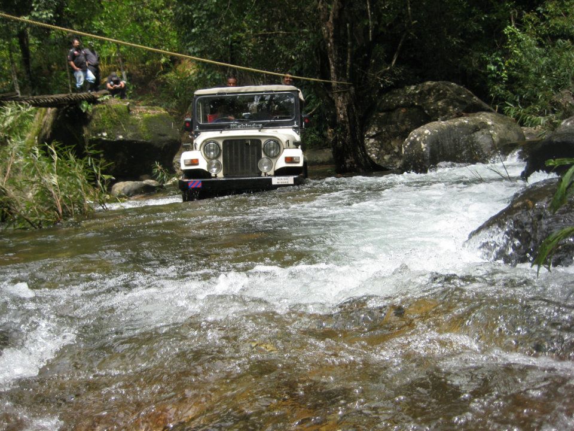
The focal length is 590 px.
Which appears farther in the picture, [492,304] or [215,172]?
[215,172]

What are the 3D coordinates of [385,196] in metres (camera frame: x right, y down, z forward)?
(1.24, -0.24, 7.32)

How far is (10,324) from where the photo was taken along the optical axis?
3332 mm

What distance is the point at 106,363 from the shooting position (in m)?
2.82

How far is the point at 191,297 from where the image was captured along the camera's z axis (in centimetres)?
366

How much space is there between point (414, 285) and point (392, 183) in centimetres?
532

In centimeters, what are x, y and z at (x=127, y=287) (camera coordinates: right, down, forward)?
(-109, 49, 398)

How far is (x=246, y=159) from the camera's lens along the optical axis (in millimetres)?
8633

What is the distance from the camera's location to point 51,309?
11.8 ft

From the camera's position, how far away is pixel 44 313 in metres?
3.52

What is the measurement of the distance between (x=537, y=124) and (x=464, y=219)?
232 inches

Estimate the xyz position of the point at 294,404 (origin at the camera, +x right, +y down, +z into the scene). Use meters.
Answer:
(0.03, 0.73, 2.26)

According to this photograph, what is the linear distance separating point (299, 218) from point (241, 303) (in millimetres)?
2825

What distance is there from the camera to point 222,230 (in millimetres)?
5852

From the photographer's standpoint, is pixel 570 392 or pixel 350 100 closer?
pixel 570 392

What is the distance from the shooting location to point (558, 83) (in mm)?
10492

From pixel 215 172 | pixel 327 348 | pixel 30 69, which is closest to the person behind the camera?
pixel 327 348

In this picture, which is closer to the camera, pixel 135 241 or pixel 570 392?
pixel 570 392

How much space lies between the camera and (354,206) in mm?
6656

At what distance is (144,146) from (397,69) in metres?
5.79

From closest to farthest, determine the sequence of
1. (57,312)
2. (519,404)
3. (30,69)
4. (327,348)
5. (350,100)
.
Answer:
(519,404) → (327,348) → (57,312) → (350,100) → (30,69)

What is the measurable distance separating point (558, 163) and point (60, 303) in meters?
2.96

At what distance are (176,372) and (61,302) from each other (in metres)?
1.44
